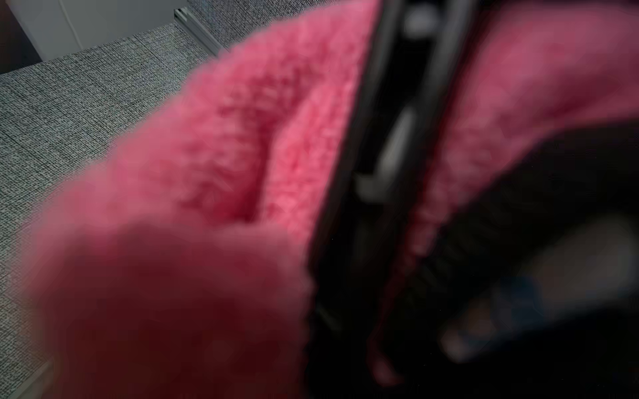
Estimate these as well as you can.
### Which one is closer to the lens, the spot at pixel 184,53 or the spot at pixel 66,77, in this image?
Going with the spot at pixel 66,77.

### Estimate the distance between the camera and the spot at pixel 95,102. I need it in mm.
It's 521 mm away.

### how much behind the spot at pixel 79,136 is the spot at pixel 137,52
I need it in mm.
About 117 mm.

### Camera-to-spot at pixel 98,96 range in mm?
526 mm.

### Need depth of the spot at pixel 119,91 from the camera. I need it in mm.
Close to 552 mm.

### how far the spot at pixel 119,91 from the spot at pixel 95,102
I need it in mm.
It comes to 57 mm.

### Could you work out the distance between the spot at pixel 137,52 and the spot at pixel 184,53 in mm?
roughly 116 mm

